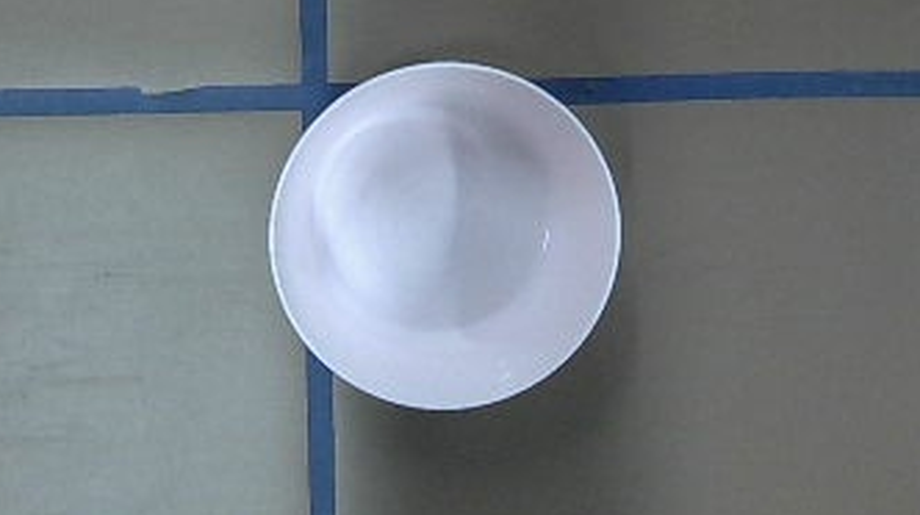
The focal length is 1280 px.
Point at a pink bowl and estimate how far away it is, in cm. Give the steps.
Position in the image: (444, 233)
Edges: (270, 236), (622, 236)
Span in pixels = 622 − 270 = 352 px
Physical span ≈ 12.1 cm
Distance from the camera = focal length × physical span ÷ span in pixels = 1280 × 12.1 ÷ 352 = 44.0 cm
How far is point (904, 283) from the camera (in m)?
0.487
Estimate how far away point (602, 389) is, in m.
0.489
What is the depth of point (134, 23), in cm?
47.1
